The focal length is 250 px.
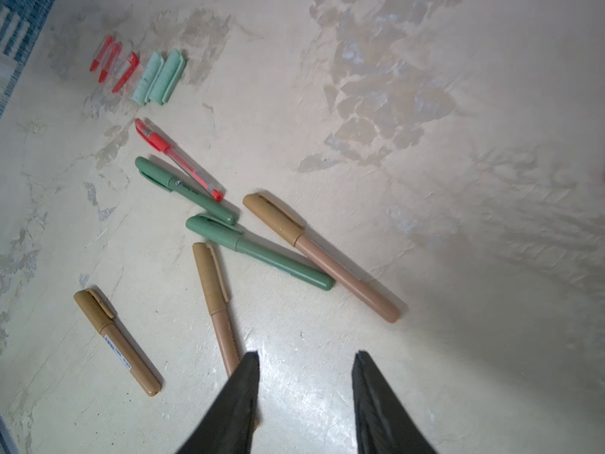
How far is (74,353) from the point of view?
26.8 cm

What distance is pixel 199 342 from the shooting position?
214 millimetres

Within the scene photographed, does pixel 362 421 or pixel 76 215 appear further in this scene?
pixel 76 215

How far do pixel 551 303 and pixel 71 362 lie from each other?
40.3 centimetres

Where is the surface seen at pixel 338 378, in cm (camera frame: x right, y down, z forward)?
(2.3, 9.3, 16.9)

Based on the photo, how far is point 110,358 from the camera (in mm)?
248

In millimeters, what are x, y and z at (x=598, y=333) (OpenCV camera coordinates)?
(149, 50, 127)

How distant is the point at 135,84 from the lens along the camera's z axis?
30.7cm

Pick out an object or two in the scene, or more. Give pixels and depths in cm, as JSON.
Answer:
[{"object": "green pen", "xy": [186, 190], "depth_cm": 23.2}, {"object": "bronze pen", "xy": [115, 341], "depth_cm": 23.5}]

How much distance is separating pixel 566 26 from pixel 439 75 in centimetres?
7.1

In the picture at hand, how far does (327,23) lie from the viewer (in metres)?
0.219

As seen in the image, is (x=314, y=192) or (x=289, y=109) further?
(x=289, y=109)

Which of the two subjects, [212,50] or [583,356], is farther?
[212,50]

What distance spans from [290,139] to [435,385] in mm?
188

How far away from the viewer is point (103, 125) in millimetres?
318

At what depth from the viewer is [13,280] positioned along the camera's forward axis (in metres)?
0.334

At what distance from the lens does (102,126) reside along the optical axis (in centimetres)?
31.8

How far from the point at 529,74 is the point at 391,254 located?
0.135 m
